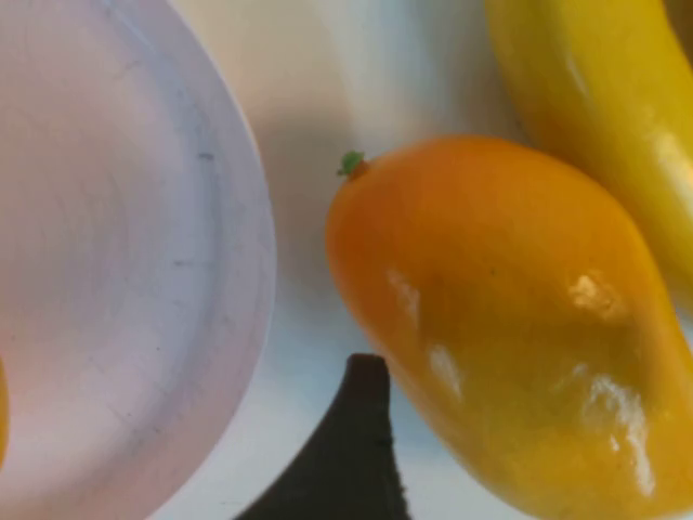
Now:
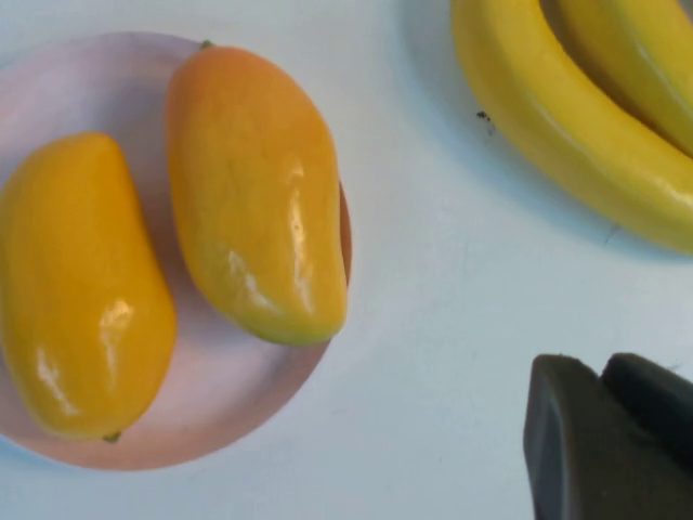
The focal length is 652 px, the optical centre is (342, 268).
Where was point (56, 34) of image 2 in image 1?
out of view
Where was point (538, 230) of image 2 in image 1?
hidden
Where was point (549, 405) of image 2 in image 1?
on the gripper
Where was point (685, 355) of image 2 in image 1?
out of view
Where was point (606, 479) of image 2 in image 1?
on the gripper
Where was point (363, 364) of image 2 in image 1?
[264, 445]
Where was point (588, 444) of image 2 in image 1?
on the gripper
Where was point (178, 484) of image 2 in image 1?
out of view
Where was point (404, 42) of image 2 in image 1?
out of view
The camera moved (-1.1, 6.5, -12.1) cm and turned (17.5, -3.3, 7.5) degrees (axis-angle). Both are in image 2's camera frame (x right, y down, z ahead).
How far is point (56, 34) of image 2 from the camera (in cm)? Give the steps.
In image 1: out of view, so can't triangulate
Estimated depth ≈ 30.1 cm
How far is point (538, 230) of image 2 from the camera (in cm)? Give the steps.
In image 1: hidden, so can't triangulate
Estimated depth ≈ 29.1 cm
